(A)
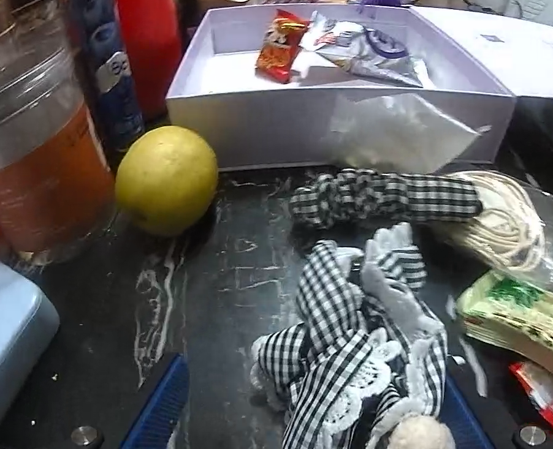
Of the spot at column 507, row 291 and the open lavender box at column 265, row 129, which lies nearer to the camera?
The spot at column 507, row 291 is nearer.

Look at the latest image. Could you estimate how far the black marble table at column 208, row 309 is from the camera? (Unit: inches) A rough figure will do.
Depth: 7 in.

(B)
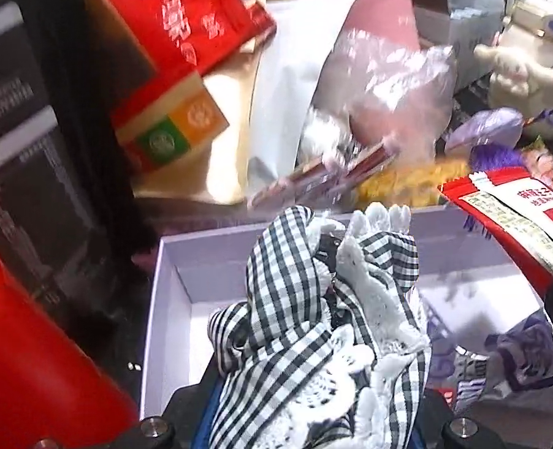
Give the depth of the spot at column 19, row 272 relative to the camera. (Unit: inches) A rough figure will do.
Estimated at 6 in.

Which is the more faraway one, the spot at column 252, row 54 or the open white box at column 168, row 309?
The spot at column 252, row 54 is further.

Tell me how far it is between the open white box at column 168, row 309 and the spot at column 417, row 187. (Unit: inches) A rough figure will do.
My estimate is 6 in.

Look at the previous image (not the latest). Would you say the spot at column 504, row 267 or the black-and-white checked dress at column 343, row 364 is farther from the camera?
Probably the spot at column 504, row 267.

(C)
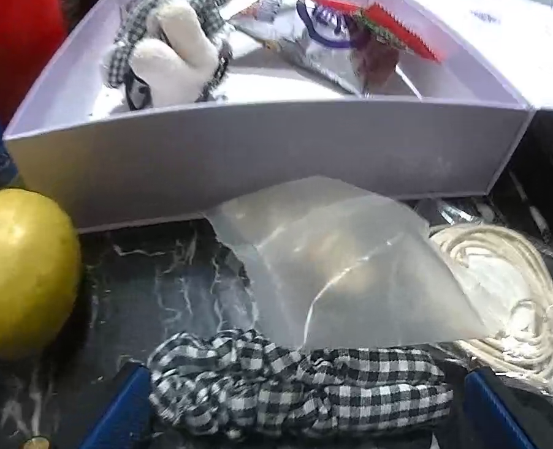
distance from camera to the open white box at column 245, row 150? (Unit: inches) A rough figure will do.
Roughly 5 in from the viewpoint.

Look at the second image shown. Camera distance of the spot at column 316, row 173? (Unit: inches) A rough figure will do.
The spot at column 316, row 173 sits about 8 in away.

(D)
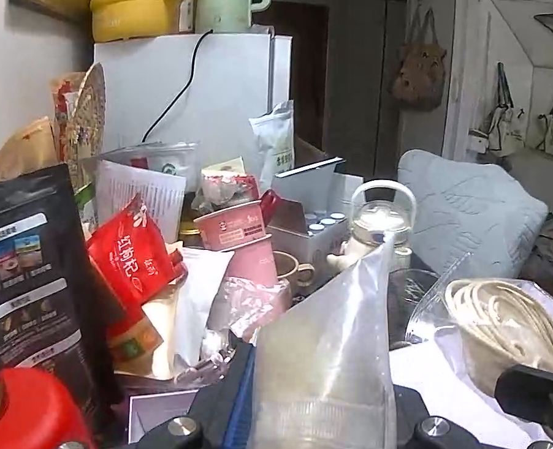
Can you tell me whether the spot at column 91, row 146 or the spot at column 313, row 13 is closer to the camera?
That would be the spot at column 91, row 146.

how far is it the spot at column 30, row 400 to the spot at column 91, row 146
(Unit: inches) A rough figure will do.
20 in

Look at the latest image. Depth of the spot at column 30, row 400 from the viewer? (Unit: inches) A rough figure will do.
7 in from the camera.

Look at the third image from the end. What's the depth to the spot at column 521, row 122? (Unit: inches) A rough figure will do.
Somewhere near 9 in.

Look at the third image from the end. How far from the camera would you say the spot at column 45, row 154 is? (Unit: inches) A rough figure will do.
About 5 in.

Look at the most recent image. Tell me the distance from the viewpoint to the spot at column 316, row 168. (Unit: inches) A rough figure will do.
Close to 26 in.

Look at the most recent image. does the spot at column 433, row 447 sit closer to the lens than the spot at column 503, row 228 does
yes

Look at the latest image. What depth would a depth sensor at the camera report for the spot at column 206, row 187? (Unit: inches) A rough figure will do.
Its depth is about 28 in.

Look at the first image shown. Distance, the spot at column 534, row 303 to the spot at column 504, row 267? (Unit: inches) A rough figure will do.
Best guess: 1 in.

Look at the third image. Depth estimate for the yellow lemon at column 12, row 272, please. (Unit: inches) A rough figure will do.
I'd say 4 in.

